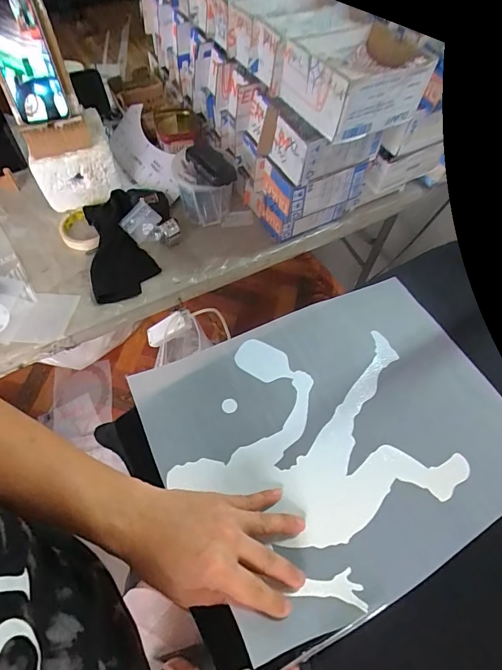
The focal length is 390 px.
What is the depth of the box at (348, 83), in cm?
52.8
